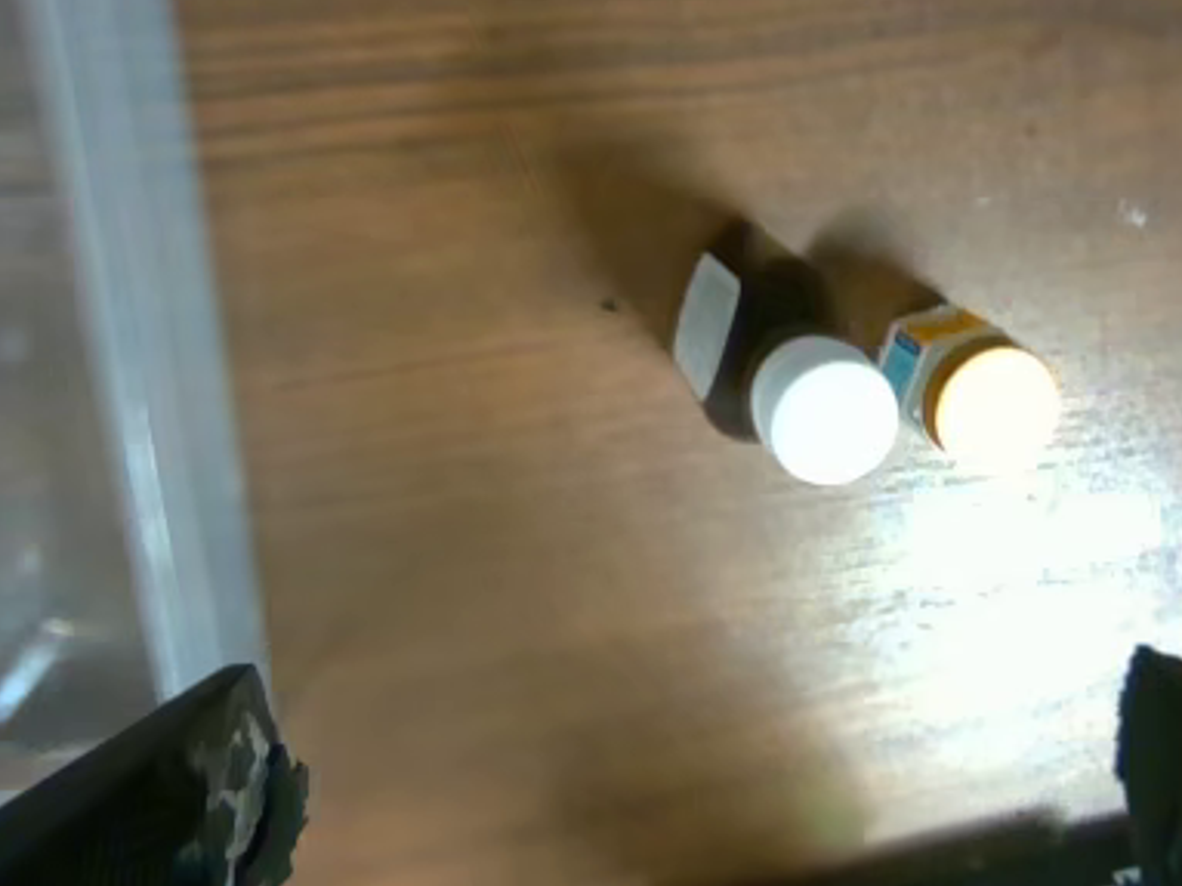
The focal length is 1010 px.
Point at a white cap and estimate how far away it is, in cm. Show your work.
Position in the image: (822, 393)
Edge pixels: (772, 350), (872, 468)
Size in pixels = √((872 − 772)² + (468 − 350)²) = 155 px
Actual size ≈ 3.5 cm
Depth = focal length × actual size / size in pixels = 1010 × 3.5 / 155 = 22.8 cm
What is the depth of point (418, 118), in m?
0.296
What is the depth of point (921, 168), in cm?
32.4
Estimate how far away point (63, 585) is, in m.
0.319
